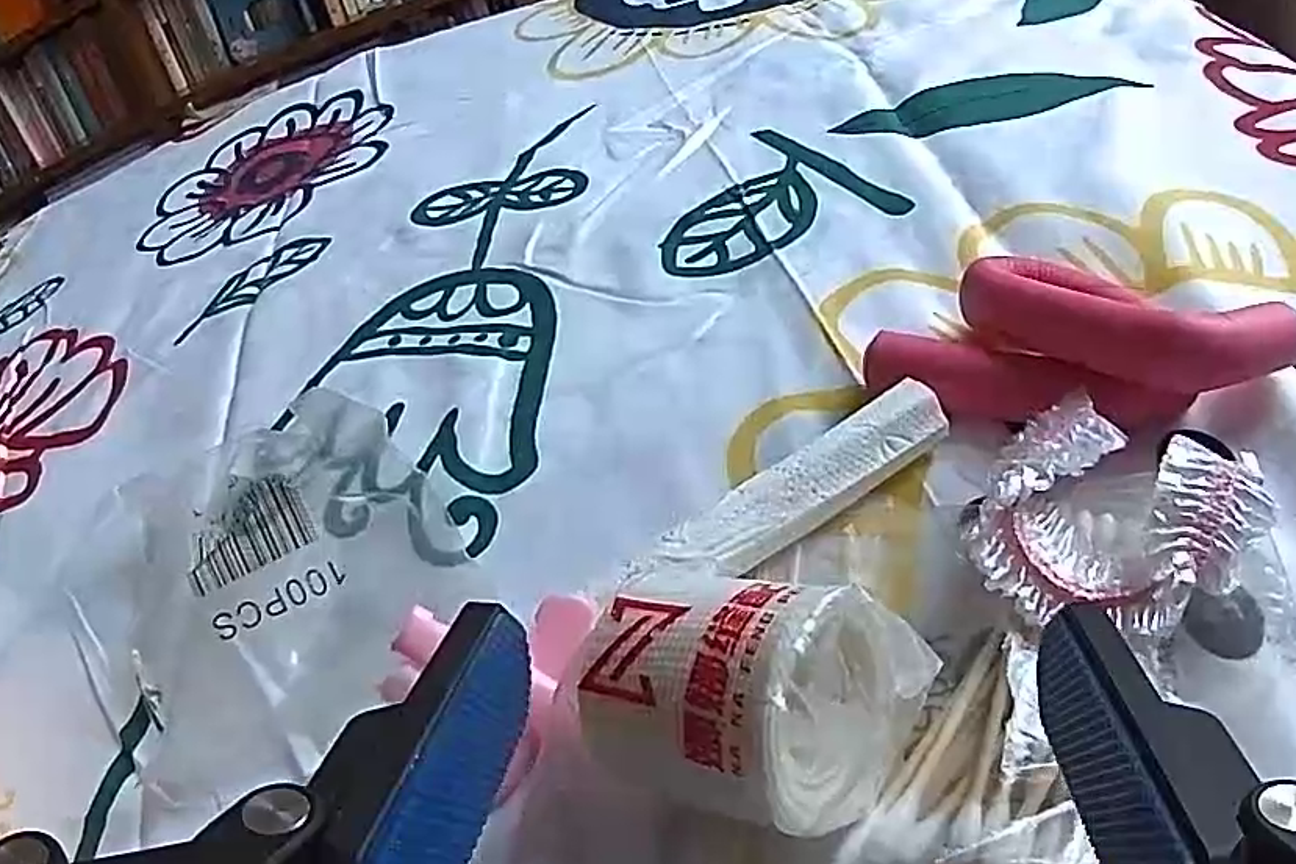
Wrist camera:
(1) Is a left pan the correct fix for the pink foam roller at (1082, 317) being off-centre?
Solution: no
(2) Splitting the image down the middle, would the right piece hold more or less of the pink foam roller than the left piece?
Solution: more
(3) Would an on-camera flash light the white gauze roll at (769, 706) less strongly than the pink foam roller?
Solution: no
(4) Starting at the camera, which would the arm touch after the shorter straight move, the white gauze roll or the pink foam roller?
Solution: the white gauze roll
